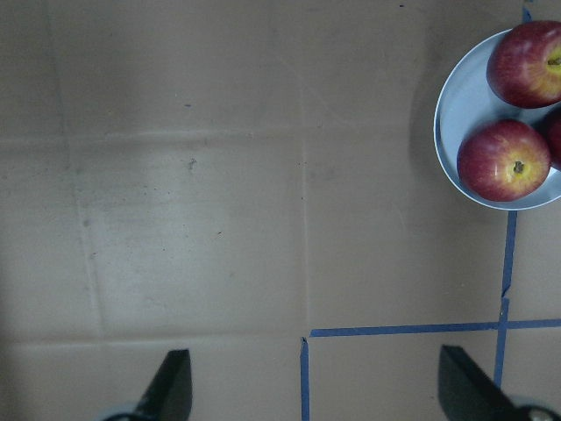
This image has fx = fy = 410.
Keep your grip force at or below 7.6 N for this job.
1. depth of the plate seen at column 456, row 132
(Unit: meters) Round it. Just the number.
0.43
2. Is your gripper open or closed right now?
Open
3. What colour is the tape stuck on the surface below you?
Blue
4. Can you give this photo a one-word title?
Apples
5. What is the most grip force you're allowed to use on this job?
7.6 N
